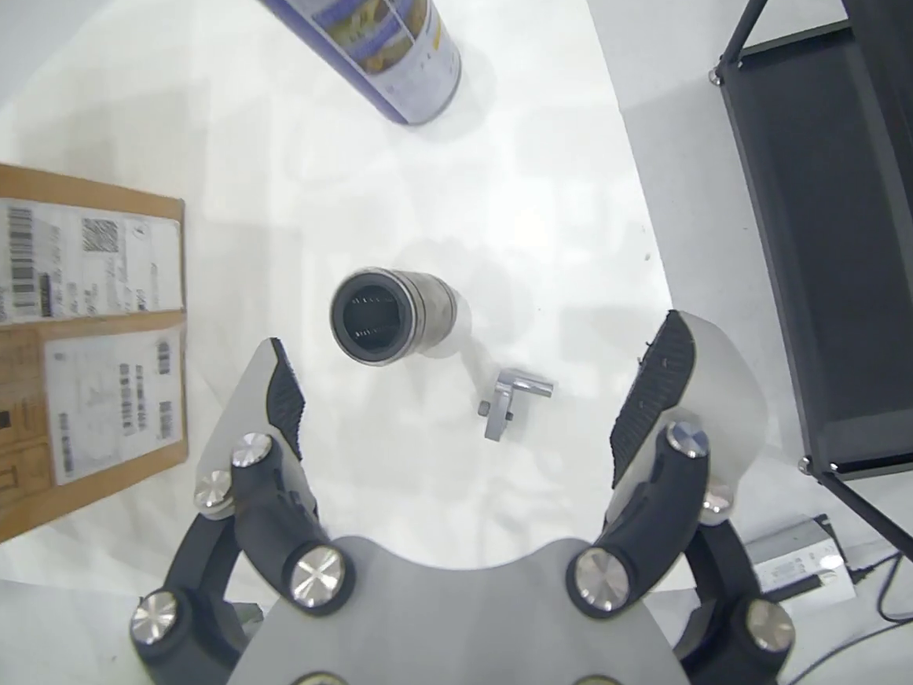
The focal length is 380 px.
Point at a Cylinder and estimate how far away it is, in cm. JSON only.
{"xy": [383, 315], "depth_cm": 21.8}
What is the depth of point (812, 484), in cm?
70.0
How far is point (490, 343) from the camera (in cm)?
24.9
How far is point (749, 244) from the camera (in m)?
0.718
